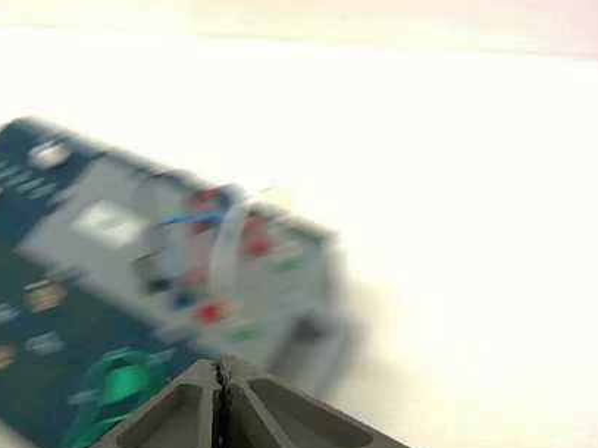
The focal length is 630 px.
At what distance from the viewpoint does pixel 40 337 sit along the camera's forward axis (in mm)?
388

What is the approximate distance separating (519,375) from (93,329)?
0.286 m

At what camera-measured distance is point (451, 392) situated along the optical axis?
1.444 feet

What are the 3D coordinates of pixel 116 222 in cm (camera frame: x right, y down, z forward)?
(-13.2, -0.1, 44.0)

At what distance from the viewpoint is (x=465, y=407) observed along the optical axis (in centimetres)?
43.4

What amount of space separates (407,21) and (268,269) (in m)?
0.270

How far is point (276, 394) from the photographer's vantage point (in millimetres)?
112

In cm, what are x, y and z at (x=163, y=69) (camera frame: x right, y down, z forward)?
(-14.1, -16.0, 64.7)

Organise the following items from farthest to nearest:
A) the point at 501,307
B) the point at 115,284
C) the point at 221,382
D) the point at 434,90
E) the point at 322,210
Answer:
the point at 434,90 → the point at 322,210 → the point at 501,307 → the point at 115,284 → the point at 221,382

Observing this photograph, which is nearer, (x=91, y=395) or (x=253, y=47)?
(x=91, y=395)

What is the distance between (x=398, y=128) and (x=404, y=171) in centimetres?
4.3

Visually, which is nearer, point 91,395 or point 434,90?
point 91,395

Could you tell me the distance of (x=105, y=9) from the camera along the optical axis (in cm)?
64.6

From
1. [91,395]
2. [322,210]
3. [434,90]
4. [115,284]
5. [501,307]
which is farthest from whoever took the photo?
[434,90]

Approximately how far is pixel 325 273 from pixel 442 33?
0.263 m

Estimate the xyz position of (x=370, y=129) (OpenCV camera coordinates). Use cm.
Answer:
(5.9, -8.1, 57.2)

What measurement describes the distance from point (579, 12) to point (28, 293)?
44.8cm

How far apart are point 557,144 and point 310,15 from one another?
23.2 centimetres

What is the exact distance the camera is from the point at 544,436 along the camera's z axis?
1.383 ft

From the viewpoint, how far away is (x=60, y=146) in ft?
1.602

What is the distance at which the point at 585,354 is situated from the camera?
45.3 centimetres

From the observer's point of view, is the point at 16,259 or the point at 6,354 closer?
the point at 6,354

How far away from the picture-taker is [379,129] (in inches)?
22.53
